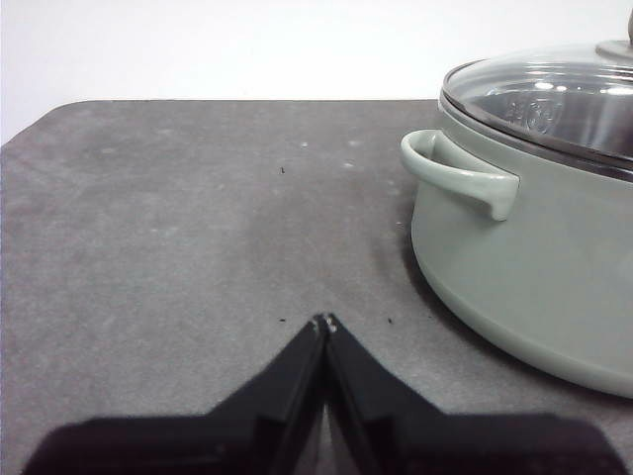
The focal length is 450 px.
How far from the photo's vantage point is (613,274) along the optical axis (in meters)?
0.206

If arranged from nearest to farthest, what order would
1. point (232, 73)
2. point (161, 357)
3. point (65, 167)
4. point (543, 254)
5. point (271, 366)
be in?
point (271, 366), point (543, 254), point (161, 357), point (65, 167), point (232, 73)

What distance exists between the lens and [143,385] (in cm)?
25.9

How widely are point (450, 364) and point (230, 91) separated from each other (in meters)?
0.606

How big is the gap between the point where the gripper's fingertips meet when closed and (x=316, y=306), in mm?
188

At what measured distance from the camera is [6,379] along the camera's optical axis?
26.0 centimetres

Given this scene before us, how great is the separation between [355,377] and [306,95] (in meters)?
0.716

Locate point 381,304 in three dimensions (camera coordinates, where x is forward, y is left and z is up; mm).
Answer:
(322, -41, -48)

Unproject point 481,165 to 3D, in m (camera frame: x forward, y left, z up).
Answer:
(0.233, -0.081, 0.037)

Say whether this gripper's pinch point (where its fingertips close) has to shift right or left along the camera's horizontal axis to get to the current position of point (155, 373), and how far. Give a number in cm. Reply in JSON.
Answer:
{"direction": "left", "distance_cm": 9.9}

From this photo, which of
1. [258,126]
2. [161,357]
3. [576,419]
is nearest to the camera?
[576,419]

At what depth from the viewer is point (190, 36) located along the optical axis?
0.688 m

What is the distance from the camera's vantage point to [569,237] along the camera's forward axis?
21.1 cm

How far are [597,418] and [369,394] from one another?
0.225m

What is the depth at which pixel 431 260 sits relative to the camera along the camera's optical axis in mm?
299

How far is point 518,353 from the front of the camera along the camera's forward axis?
260 millimetres

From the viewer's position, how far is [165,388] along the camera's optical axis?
25.8cm

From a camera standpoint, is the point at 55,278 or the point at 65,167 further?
the point at 65,167

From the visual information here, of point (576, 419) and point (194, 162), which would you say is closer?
point (576, 419)

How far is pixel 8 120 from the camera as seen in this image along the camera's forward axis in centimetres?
72.3

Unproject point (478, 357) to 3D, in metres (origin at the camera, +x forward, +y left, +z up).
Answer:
(0.282, -0.096, -0.075)

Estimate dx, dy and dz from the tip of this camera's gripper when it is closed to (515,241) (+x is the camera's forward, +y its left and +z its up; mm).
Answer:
(98, -98, 25)

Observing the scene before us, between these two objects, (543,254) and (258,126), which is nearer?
(543,254)

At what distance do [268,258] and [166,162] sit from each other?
23.4 cm

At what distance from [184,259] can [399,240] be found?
0.181m

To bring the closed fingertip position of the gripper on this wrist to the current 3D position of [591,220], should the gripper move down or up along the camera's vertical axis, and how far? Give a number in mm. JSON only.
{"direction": "up", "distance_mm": 35}

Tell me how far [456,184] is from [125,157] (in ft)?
1.435
